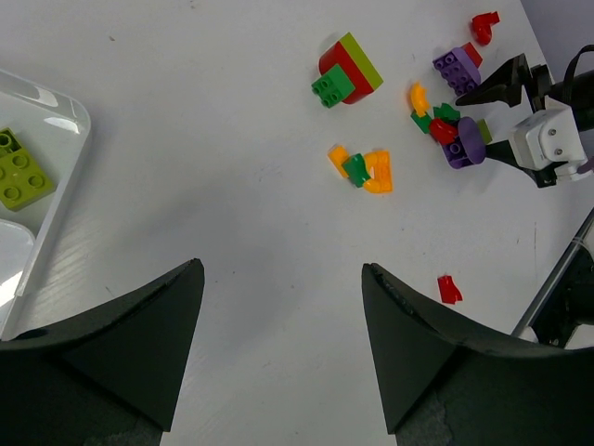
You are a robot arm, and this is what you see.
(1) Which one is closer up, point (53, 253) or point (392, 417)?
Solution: point (392, 417)
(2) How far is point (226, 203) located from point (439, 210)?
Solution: 278 millimetres
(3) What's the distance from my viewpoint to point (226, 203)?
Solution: 334 millimetres
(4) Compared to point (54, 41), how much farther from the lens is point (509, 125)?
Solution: 266 millimetres
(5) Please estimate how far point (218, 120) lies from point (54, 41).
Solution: 137 millimetres
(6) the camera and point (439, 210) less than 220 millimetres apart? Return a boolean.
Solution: false
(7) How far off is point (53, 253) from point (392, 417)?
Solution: 269 millimetres
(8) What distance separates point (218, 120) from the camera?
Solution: 336 millimetres
